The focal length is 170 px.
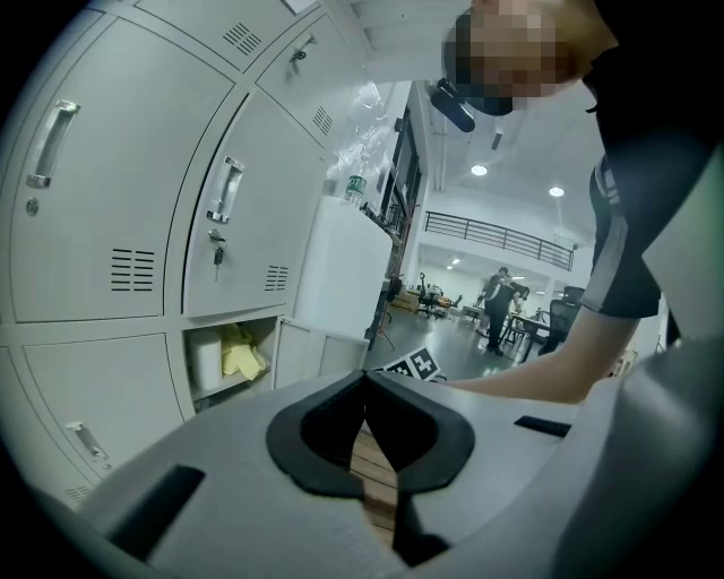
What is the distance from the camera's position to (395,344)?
2.219 meters

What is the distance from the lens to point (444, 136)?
3129mm

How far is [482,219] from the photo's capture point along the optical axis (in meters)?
4.562

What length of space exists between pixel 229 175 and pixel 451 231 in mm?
5826

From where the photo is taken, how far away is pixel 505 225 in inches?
168.82

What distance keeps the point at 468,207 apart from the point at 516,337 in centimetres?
407.5

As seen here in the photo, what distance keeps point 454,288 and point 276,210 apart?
5.489m

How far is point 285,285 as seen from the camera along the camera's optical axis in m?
0.433

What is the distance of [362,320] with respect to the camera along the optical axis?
83.8cm

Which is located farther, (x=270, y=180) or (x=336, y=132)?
(x=336, y=132)

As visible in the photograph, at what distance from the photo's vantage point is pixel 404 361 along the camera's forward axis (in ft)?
0.975

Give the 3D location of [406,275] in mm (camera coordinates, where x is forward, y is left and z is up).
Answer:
(4759, -1276, 342)

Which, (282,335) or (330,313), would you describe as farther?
(330,313)

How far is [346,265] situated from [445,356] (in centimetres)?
235.2

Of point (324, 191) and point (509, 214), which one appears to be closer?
point (324, 191)

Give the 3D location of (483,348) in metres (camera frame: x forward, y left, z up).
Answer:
(2.700, -2.273, -1.152)

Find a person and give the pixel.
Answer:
(498,304)

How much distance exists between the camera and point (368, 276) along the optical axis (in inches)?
29.11
